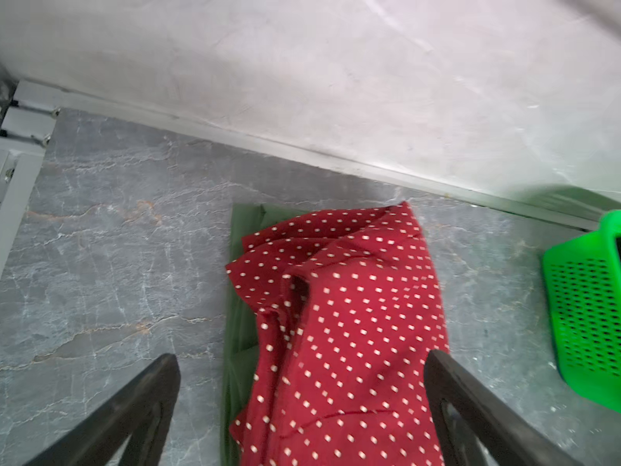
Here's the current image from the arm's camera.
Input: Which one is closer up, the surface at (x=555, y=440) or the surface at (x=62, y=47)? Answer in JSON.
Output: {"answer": "surface at (x=62, y=47)"}
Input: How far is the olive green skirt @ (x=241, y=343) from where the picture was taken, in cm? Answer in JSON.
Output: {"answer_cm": 24}
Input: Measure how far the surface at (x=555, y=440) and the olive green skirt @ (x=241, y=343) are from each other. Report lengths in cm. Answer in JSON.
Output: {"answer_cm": 43}
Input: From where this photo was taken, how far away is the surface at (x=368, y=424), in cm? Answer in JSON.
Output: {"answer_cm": 20}
